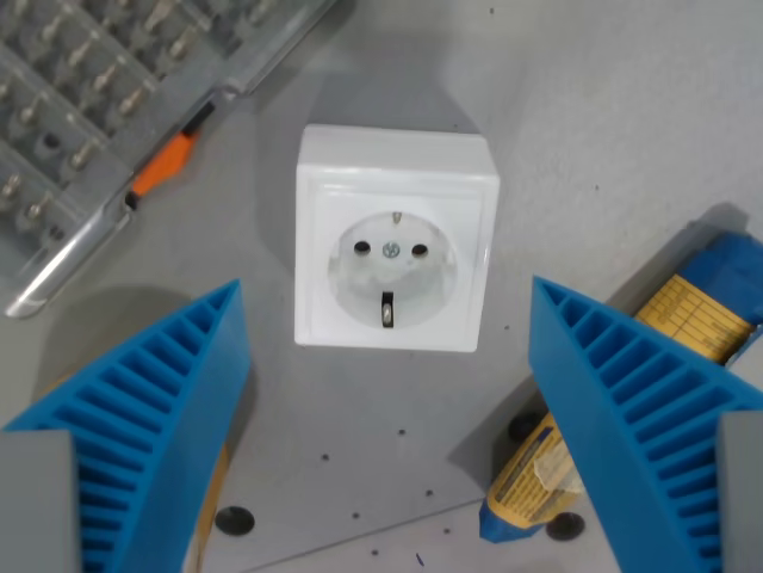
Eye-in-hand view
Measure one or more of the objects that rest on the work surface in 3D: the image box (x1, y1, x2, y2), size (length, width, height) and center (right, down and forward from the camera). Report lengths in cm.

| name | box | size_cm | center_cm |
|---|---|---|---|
| white power socket | [294, 125, 500, 352] | [6.1, 6.0, 5.0] | [0.3, -1.8, 24.3] |

